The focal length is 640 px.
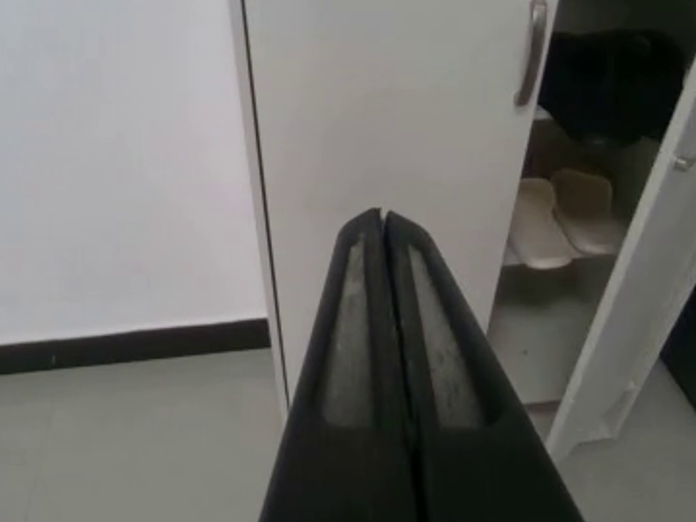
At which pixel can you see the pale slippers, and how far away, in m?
[565,222], 0.770 m

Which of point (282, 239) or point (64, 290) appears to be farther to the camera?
point (64, 290)

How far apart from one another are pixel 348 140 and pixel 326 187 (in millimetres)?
47

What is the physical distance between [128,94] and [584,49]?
0.493 m

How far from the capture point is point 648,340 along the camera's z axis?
0.750 metres

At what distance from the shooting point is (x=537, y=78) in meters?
0.486

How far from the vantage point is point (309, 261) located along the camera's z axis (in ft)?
1.894

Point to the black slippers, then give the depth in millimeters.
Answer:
[615, 82], 609 millimeters

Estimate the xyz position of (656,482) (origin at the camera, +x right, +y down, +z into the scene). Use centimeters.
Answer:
(42.5, 30.5, 89.2)

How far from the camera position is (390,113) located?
0.488 metres

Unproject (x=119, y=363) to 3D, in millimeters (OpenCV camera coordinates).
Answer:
(-363, 162, 1003)

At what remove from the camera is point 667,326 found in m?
0.744

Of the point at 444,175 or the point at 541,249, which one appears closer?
the point at 444,175

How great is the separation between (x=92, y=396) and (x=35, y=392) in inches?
3.53

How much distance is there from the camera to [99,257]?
0.873 meters

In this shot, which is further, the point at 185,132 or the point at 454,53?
the point at 185,132

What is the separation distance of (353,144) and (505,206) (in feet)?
0.526

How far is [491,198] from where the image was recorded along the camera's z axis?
568 millimetres

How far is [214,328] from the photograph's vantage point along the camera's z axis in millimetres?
990
